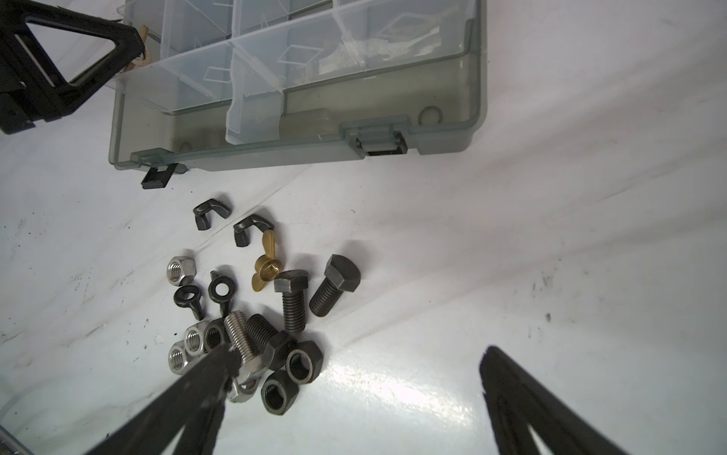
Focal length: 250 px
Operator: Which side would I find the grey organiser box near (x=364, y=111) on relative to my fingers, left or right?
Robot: Right.
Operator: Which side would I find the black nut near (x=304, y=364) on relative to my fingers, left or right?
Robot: Left.
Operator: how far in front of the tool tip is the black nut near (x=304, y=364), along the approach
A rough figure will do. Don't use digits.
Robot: Six centimetres.
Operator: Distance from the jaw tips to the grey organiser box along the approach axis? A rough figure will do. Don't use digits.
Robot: Fourteen centimetres.
